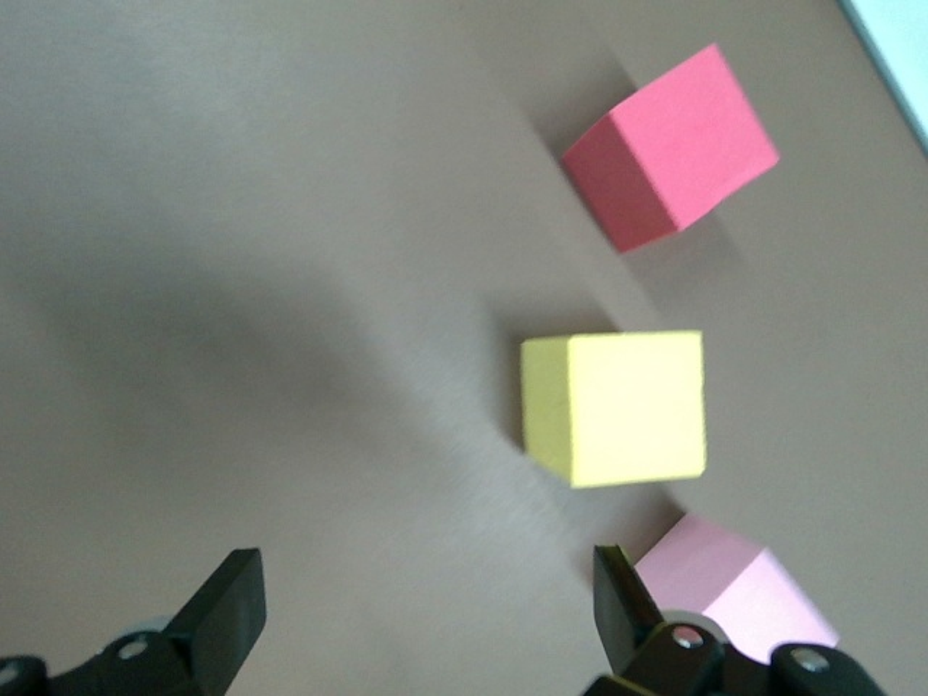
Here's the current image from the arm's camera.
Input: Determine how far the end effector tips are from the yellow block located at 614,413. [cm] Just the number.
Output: 9.8
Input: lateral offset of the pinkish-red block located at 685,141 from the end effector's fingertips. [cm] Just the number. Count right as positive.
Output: 10.4
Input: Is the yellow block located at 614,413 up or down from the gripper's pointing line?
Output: up
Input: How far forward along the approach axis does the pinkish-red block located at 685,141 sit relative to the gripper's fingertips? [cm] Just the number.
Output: 8.9
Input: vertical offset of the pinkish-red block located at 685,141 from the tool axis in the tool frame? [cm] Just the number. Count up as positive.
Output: 13.9
